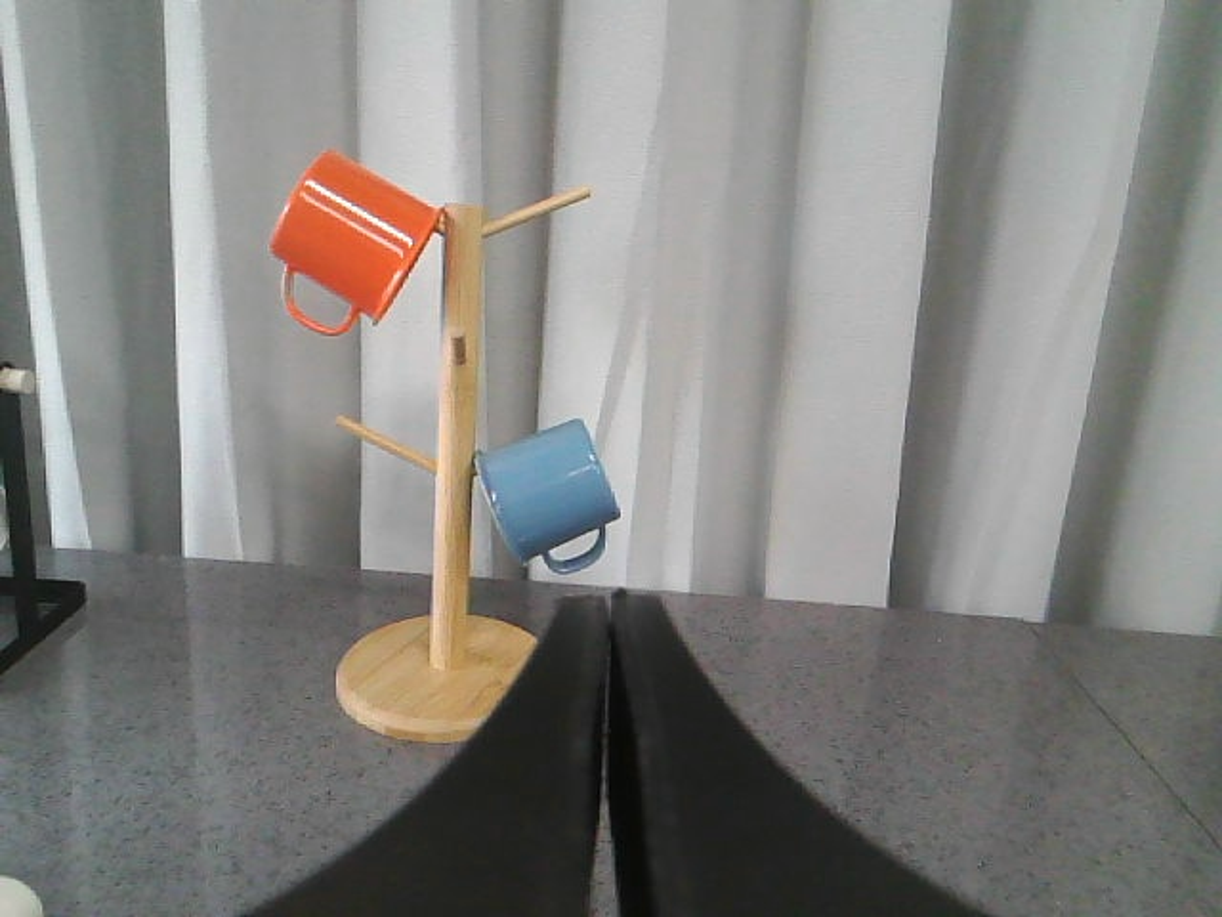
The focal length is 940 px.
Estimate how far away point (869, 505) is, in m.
0.704
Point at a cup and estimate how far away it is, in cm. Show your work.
Location: (545, 486)
Endpoints: (497, 523), (608, 481)
Span in pixels = √((608 − 497)² + (523 − 481)²) = 119 px
Actual span ≈ 6.8 cm
Depth = focal length × actual span ÷ span in pixels = 940 × 6.8 ÷ 119 = 53.7 cm
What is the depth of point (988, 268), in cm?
66.1
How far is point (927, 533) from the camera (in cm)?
73.1
